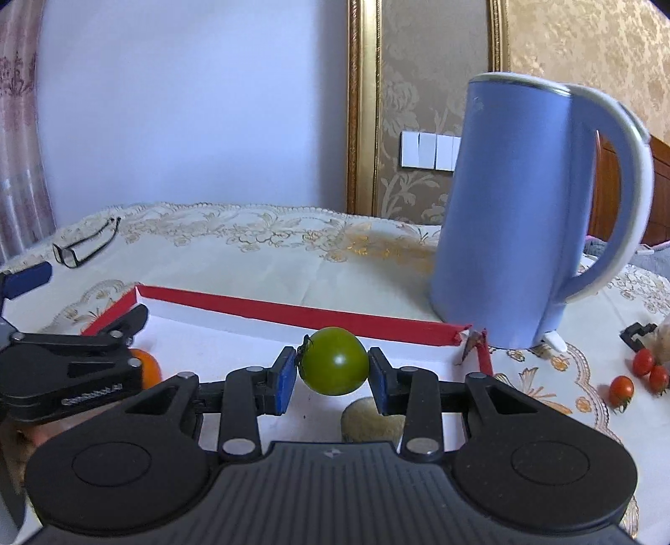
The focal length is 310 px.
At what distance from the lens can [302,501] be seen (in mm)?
42

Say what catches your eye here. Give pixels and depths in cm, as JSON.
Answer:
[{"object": "blue kettle", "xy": [523, 218], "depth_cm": 20.0}, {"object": "orange fruit", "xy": [148, 369], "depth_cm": 18.8}, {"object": "embroidered tablecloth", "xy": [259, 260], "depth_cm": 38.9}, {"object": "green tomato", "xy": [335, 361], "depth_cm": 12.5}]

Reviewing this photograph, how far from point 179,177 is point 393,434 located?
37.43 inches

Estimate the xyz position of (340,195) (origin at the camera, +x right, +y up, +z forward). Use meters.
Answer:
(0.026, 0.235, 0.858)

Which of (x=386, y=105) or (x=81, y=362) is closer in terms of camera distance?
(x=81, y=362)

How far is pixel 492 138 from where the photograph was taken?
0.20m

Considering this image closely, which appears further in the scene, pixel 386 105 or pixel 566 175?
pixel 386 105

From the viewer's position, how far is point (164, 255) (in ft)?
1.33

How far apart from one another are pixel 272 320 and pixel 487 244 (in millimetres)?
183

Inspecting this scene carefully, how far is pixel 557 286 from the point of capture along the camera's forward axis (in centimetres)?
20.9

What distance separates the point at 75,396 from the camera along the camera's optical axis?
10.1 cm

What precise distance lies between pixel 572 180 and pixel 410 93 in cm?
58.7

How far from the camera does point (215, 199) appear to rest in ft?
2.89

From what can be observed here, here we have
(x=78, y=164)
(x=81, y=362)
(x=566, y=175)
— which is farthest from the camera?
(x=78, y=164)

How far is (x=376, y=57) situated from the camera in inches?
23.06

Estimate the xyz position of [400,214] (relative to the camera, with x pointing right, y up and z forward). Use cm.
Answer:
(17.7, 16.8, 78.4)

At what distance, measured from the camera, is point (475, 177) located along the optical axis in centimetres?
22.3

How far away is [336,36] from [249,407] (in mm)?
873
